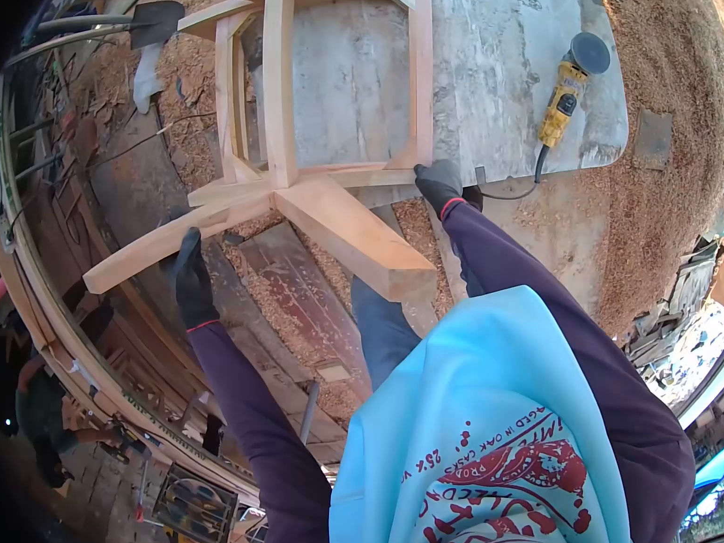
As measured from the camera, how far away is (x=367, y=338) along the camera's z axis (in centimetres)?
64.4

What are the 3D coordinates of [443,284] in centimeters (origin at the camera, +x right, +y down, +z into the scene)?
(35.9, 5.7, 124.6)

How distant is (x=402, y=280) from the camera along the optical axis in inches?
8.66

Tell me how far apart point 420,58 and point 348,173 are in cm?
28.2

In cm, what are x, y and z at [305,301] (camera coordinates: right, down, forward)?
(-26.8, 13.9, 133.6)

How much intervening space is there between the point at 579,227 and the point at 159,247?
1.354 metres

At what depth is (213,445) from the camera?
1909mm

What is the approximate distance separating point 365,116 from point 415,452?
0.615 meters

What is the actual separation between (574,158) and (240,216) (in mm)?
727

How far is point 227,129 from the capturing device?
1.756ft

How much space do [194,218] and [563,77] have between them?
28.91 inches

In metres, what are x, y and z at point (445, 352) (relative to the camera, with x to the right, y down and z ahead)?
(0.068, 0.067, 0.224)

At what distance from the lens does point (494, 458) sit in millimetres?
129

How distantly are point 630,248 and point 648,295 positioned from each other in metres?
0.586

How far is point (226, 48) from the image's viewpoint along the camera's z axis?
1.444 feet

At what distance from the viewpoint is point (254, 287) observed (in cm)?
131.0

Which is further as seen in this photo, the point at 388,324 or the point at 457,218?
the point at 388,324

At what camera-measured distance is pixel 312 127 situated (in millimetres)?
595

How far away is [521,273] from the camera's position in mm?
297
